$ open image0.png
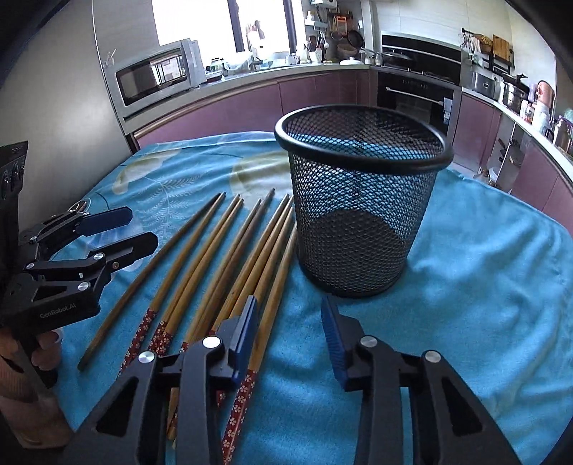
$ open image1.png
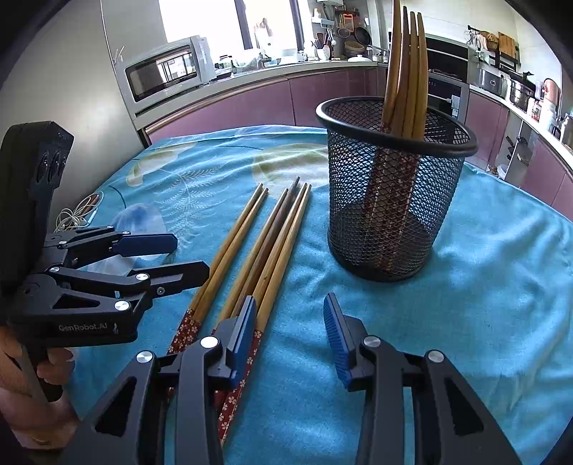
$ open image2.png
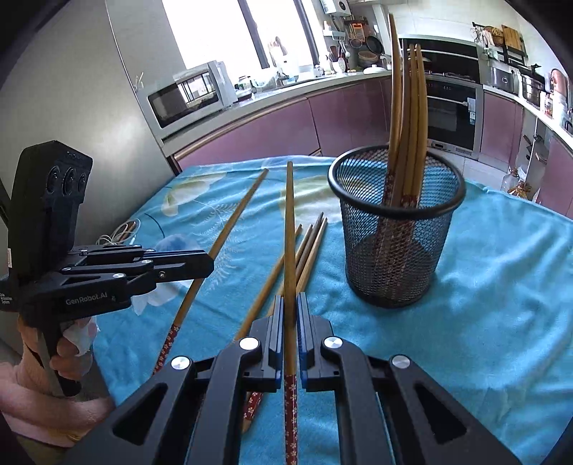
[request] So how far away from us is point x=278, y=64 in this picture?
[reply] 1199 millimeters
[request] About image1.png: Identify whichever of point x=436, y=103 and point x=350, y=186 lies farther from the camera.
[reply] Point x=436, y=103
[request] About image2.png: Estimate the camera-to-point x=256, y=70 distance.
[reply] 1300 millimeters
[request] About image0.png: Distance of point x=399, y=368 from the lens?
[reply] 64 millimeters
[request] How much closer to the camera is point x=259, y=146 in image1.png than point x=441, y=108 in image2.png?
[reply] 1058 millimeters
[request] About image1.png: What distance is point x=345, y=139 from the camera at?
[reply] 86 millimeters
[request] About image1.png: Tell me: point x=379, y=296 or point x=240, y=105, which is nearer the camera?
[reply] Point x=379, y=296
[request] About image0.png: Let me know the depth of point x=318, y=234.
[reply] 113 millimeters
